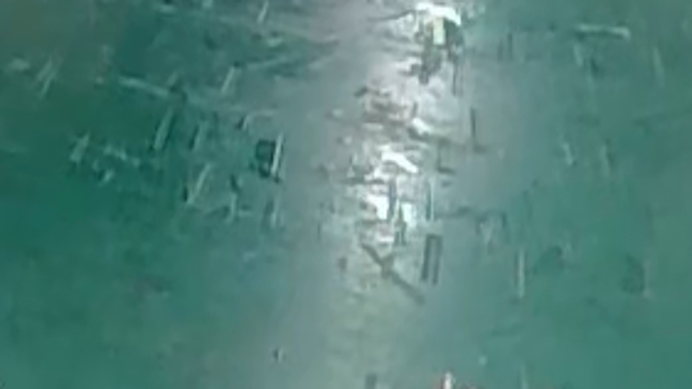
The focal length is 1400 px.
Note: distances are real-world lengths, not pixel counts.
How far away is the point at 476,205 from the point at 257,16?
16.6 centimetres

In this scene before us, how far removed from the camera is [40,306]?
1.174 feet

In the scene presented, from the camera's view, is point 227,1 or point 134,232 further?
point 227,1

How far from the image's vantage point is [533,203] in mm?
481

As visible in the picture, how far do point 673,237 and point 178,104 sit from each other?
6.90 inches

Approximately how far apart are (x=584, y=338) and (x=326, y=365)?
8.3 centimetres

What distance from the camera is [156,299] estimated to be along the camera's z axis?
37.7cm

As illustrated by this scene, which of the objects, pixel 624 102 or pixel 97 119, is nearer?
pixel 97 119

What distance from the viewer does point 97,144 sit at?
44.7 centimetres

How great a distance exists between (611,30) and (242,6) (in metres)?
0.17

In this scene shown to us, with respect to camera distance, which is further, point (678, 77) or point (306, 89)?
point (678, 77)

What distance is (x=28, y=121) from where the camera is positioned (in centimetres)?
46.1

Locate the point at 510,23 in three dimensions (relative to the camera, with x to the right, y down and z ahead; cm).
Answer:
(7.3, -7.6, 64.5)

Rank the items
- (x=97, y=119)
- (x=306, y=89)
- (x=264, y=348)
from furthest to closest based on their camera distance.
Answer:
(x=306, y=89) → (x=97, y=119) → (x=264, y=348)

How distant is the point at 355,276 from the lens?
1.353 feet

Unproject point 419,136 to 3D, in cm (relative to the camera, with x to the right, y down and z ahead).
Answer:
(2.6, -2.1, 51.2)

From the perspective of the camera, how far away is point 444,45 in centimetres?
60.1

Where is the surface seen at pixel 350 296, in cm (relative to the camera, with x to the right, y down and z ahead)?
(0.1, 2.9, 40.0)

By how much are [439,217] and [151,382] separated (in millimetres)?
142

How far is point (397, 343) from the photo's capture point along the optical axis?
1.266ft

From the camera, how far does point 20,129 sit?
453 mm

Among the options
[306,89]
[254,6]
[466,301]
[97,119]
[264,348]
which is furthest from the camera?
[254,6]

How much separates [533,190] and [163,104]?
13.3cm
